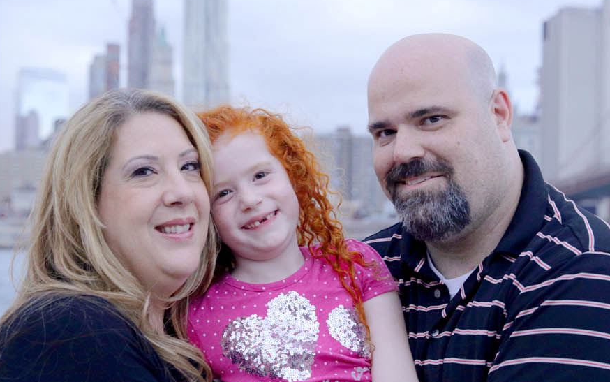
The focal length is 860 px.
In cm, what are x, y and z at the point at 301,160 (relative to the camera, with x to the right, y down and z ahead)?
(-1, -6, 170)

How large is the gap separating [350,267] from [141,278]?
0.44 m

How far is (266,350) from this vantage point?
1464 millimetres

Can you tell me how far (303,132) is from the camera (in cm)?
176

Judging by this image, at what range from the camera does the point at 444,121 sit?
1.57 m

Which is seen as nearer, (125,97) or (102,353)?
(102,353)

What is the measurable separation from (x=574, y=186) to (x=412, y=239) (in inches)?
1085

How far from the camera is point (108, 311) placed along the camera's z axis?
116 cm

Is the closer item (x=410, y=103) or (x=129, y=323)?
(x=129, y=323)

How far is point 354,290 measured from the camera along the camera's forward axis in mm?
1577

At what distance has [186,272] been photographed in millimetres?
1356

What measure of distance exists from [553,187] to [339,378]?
557 millimetres

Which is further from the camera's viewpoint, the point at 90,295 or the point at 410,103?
the point at 410,103

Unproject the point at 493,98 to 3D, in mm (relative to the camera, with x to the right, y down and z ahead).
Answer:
(359, -175, 1639)

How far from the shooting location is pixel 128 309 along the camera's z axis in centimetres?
121

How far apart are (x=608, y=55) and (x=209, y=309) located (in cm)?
5441

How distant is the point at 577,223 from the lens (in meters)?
1.39

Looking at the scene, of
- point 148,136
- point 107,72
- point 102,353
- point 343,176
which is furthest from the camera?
point 107,72

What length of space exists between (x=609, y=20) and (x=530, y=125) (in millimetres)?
10435

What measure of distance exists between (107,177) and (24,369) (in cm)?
35

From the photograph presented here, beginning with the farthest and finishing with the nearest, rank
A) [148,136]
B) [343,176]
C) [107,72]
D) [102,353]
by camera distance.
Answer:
[107,72], [343,176], [148,136], [102,353]

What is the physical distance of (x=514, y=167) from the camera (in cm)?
158

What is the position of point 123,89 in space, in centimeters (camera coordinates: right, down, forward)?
(-29, -16, 141)
